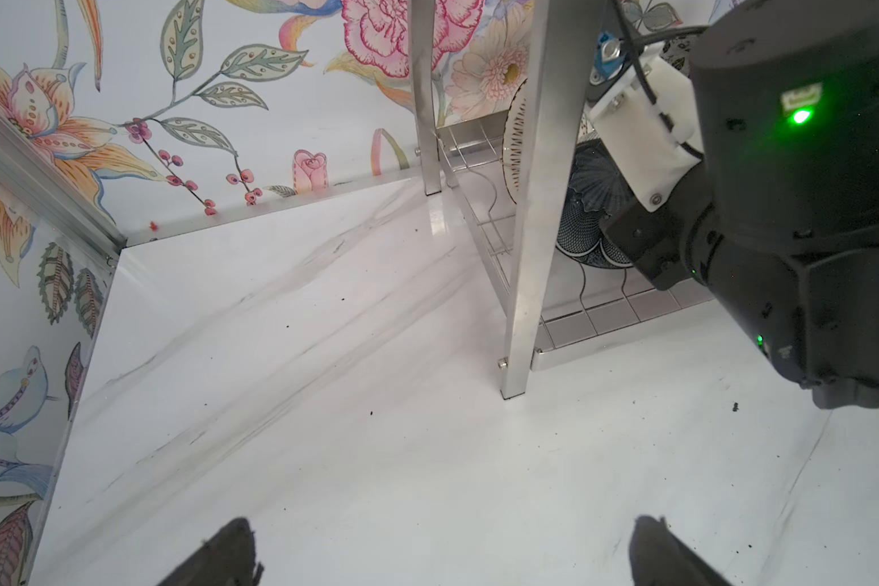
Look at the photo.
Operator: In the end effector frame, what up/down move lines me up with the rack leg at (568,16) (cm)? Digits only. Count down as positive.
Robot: -11.3
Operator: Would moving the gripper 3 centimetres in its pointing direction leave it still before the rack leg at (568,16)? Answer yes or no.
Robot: Yes
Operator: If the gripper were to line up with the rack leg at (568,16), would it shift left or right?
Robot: right
